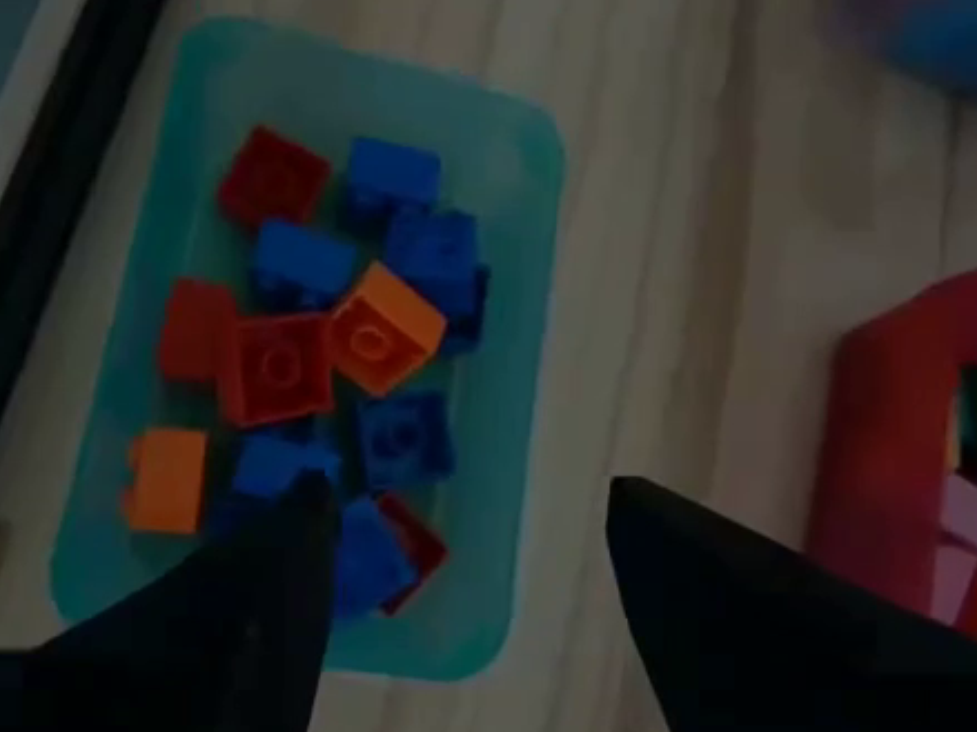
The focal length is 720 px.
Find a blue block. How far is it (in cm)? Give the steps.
Position in the image: (406, 441)
Endpoints: (399, 395), (412, 485)
Span in the image = sqrt((412 - 399)**2 + (485 - 395)**2) = 91 px
Physical span ~ 3.2 cm
Depth = focal length * physical span / span in the image = 720 * 3.2 / 91 = 25.3 cm
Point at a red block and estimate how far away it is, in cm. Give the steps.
Position in the image: (277, 176)
Endpoints: (250, 230), (295, 145)
Span in the image = sqrt((295 - 250)**2 + (230 - 145)**2) = 96 px
Physical span ~ 3.5 cm
Depth = focal length * physical span / span in the image = 720 * 3.5 / 96 = 26.2 cm
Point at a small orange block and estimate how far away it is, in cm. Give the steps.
Position in the image: (163, 454)
Endpoints: (159, 530), (168, 428)
Span in the image = sqrt((168 - 159)**2 + (530 - 428)**2) = 102 px
Physical span ~ 3.1 cm
Depth = focal length * physical span / span in the image = 720 * 3.1 / 102 = 21.9 cm
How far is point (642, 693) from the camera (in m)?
0.284
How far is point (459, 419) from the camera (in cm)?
26.9
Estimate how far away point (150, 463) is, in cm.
22.3
